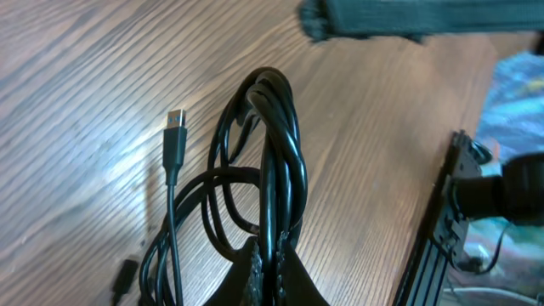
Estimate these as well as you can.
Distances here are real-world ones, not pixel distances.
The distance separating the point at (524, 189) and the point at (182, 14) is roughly 18 inches.
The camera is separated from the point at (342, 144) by 15 inches.
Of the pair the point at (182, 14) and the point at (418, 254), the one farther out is the point at (418, 254).
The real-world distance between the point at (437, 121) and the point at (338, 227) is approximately 13 inches.
